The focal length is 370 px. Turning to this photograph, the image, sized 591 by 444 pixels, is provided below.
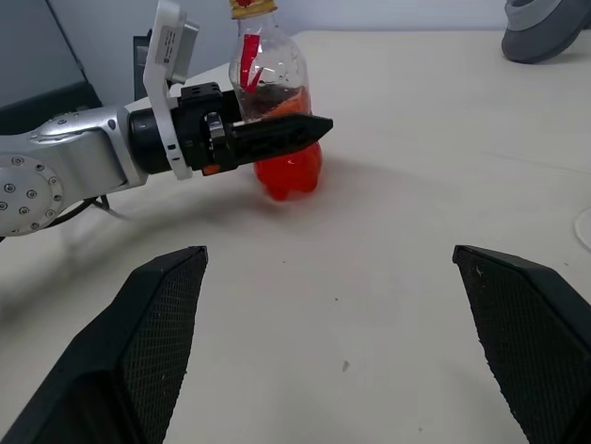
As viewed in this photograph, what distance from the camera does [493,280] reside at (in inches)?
3.33

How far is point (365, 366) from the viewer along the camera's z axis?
0.181 meters

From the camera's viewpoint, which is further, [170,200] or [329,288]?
[170,200]

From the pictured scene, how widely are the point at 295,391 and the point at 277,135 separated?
16.8cm

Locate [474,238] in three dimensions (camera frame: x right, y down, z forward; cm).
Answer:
(11.6, 1.0, 23.7)

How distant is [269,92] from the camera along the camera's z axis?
0.260 meters

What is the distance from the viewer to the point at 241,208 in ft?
1.040

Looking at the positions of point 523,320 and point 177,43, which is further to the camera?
point 177,43

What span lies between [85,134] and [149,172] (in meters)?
0.052

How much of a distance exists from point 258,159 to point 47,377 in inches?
9.07

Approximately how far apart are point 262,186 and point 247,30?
0.133 meters

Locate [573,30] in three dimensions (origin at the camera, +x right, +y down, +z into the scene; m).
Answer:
(0.315, -0.217, 0.417)

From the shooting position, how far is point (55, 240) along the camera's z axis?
0.335 metres

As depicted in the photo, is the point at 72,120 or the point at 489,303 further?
the point at 72,120

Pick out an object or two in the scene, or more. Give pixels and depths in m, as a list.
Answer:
- drink (287, 173): 0.303 m

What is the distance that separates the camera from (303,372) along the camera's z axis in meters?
0.184

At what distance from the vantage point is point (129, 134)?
26.5cm

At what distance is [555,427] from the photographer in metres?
0.064
